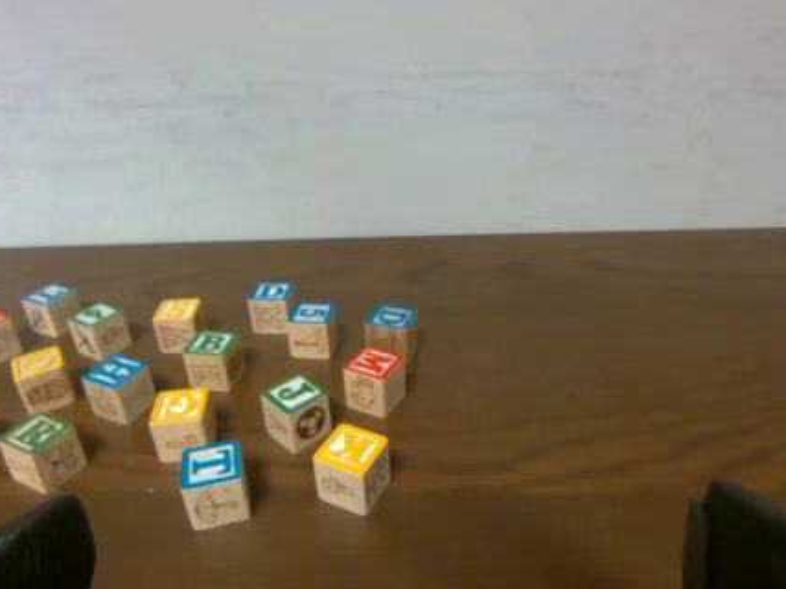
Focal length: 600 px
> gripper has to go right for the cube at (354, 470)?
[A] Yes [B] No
[B] No
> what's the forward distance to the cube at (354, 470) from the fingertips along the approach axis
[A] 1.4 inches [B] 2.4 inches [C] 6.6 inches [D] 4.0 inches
[C] 6.6 inches
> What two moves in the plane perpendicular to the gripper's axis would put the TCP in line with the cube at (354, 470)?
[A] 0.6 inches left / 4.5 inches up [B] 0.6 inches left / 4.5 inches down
[B] 0.6 inches left / 4.5 inches down
